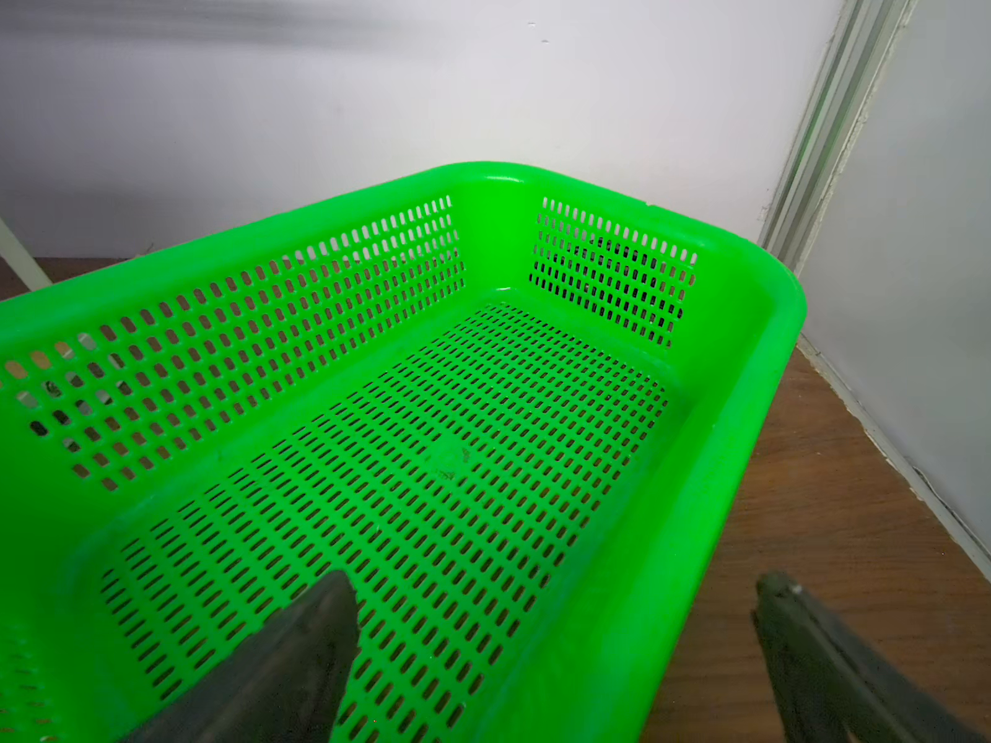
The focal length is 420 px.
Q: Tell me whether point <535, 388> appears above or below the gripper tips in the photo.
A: Above.
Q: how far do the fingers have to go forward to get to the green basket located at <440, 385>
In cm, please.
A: About 17.9 centimeters.
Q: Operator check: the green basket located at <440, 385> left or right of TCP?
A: Left.
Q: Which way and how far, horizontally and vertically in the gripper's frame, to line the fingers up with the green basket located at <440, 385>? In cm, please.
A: 7.7 centimeters to the left and 4.9 centimeters down.
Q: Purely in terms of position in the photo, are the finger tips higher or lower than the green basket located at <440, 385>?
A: Lower.
